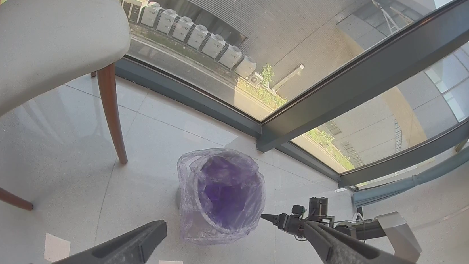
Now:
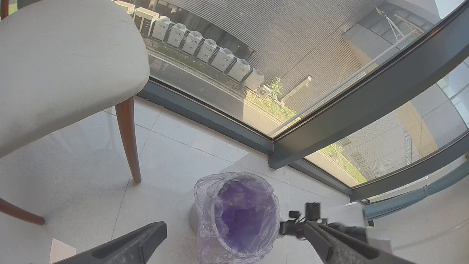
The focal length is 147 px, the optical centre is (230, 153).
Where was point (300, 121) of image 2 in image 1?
[288, 103]
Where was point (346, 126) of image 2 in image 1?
[333, 108]
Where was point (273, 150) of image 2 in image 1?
[261, 133]
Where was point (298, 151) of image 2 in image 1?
[285, 133]
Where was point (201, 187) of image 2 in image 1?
[185, 162]
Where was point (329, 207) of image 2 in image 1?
[319, 193]
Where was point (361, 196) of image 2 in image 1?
[349, 182]
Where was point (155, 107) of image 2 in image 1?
[141, 90]
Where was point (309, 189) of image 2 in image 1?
[299, 174]
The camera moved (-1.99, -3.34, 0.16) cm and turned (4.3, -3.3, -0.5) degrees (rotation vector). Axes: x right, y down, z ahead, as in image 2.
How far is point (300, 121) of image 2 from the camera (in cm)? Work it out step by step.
In image 1: (288, 103)
Lens distortion: too large to triangulate
Depth by eye: about 72.4 cm
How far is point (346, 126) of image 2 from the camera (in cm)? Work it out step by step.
In image 1: (333, 108)
Lens distortion: too large to triangulate
Depth by eye: about 49.7 cm
